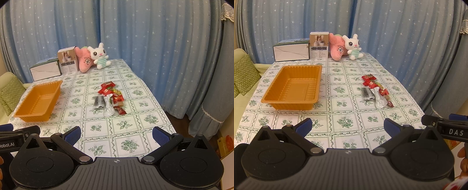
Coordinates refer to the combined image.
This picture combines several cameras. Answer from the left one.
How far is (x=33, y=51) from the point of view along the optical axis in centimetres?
94.6

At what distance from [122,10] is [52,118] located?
3.131ft

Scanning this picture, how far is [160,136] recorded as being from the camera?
0.337 feet

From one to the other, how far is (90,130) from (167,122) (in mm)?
287

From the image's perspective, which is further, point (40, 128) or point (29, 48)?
point (29, 48)

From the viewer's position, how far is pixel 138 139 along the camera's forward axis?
13.22 inches

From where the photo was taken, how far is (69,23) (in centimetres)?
77.8

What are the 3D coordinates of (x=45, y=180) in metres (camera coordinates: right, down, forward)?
(-0.034, 0.037, 0.033)

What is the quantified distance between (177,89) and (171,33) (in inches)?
25.59

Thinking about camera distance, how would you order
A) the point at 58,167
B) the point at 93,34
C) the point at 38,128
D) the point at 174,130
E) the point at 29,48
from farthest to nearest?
the point at 29,48, the point at 93,34, the point at 174,130, the point at 38,128, the point at 58,167

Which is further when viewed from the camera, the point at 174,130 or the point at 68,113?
the point at 68,113

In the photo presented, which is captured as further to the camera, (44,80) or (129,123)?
(44,80)

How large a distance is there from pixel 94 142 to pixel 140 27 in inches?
37.58

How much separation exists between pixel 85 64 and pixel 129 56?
0.461 m

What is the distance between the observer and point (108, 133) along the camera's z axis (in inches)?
14.28

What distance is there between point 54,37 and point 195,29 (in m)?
1.413

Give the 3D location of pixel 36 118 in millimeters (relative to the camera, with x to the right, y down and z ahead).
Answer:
(-341, 71, 371)

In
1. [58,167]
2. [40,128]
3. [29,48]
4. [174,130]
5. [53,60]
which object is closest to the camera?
[58,167]

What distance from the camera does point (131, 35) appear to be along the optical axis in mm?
868

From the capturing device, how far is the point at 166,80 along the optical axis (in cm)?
114.3

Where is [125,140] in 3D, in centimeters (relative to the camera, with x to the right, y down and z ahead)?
(2.8, 12.5, 33.9)

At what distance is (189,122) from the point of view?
125.8cm

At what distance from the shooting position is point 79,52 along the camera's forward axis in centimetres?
72.4
